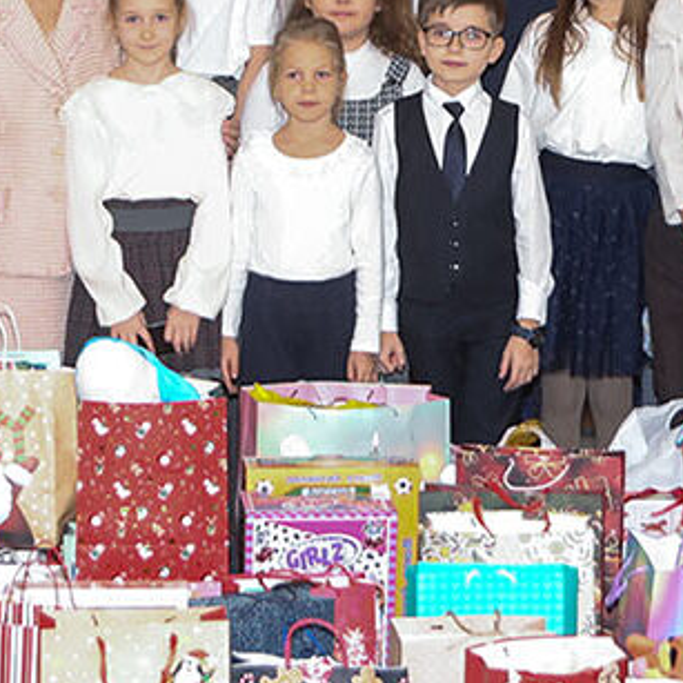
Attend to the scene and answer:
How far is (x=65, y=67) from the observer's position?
3.68 meters

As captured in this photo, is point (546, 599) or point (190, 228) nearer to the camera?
point (546, 599)

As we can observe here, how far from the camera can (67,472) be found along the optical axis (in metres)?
2.63

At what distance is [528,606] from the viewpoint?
2403 millimetres

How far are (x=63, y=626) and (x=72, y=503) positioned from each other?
56cm

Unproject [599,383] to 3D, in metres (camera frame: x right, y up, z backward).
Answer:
(0.52, -0.09, -3.79)

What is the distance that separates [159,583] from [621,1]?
1887 millimetres

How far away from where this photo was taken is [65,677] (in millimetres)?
2098

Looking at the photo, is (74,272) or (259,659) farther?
(74,272)

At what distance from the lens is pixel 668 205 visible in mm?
3621

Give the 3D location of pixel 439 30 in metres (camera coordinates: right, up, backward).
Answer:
(0.19, 0.60, -3.62)

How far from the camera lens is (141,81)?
3.61 meters

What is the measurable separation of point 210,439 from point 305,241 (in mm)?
1129

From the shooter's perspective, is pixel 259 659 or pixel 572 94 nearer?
pixel 259 659

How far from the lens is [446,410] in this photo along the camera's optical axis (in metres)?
2.77

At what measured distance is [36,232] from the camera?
3663mm

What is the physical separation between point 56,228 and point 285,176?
46 cm

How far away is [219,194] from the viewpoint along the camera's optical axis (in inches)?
141

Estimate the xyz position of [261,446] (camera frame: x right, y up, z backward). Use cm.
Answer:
(-12, -15, -276)

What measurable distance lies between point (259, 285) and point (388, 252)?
0.84 feet

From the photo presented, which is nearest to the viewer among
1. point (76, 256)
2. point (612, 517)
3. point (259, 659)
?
point (259, 659)

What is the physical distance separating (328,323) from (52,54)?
29.5 inches

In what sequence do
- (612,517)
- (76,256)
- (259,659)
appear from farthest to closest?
(76,256) > (612,517) > (259,659)
